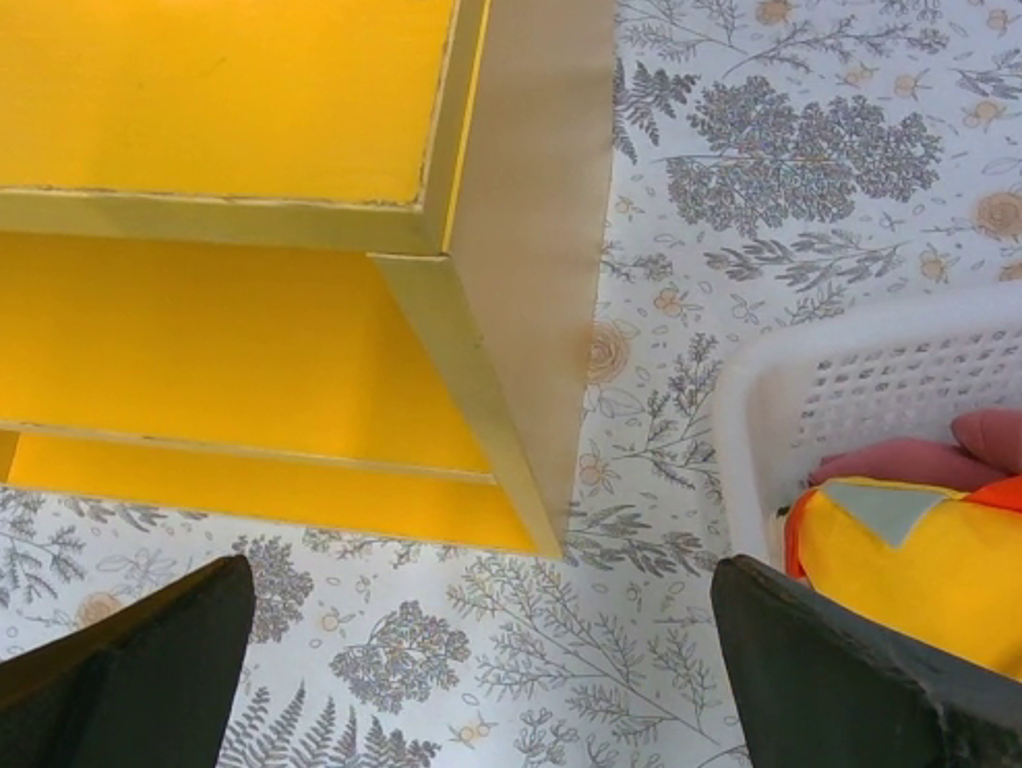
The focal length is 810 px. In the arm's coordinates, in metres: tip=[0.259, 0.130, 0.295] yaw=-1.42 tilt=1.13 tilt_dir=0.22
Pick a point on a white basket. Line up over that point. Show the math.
White basket: at (890, 369)
Going straight down, the gripper lands at: (573, 640)
Offset right in the picture ≈ 0.149 m
Offset up in the picture ≈ 0.113 m
Picture right, in the arm's axes = (cos(yaw), sin(yaw)) = (cos(-1.42), sin(-1.42)) = (0.150, -0.989)
Picture up, in the arm's axes = (-sin(yaw), cos(yaw)) = (0.989, 0.150)
Move = offset right × picture right + offset up × picture up = 0.149 × (0.150, -0.989) + 0.113 × (0.989, 0.150) = (0.134, -0.130) m
Target = tip + move = (0.259, 0.130) + (0.134, -0.130) = (0.393, 0.000) m
Length of the move = √(0.134² + (-0.130)²) = 0.187 m
Lined up before the move (within 0.02 m)? 0.187 ≥ 0.02, so no
